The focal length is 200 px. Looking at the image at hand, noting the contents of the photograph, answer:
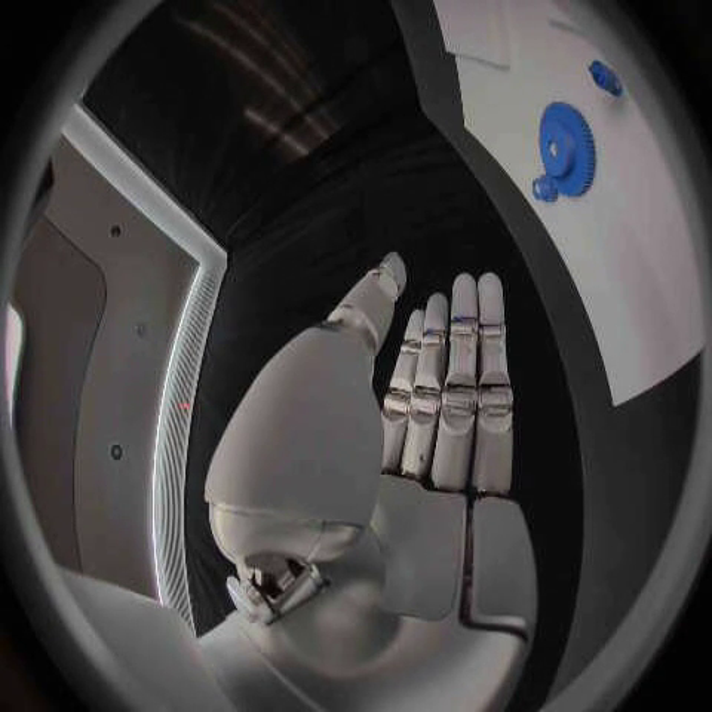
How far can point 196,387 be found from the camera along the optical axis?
123.4 cm

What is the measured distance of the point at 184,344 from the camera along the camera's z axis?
1.171 metres

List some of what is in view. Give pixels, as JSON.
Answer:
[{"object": "gear", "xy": [568, 144]}]

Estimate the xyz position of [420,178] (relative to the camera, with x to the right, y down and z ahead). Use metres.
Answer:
(0.275, -0.635, 0.738)

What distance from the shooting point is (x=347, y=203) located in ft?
2.949

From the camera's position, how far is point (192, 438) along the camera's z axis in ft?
3.799

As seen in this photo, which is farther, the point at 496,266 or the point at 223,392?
the point at 223,392

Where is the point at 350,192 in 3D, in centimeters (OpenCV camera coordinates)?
(-4.0, -68.5, 91.3)

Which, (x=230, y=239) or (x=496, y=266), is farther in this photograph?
(x=230, y=239)

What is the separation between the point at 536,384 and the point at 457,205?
58.3 centimetres

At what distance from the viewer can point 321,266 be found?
882 millimetres

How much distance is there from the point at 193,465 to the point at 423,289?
5.540ft

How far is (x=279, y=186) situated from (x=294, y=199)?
12.8 cm

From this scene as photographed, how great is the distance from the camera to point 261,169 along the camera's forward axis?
0.972m

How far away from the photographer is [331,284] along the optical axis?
82.7 centimetres

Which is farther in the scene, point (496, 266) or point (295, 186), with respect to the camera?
point (295, 186)

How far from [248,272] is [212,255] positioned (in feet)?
1.689

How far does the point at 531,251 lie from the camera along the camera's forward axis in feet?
0.504
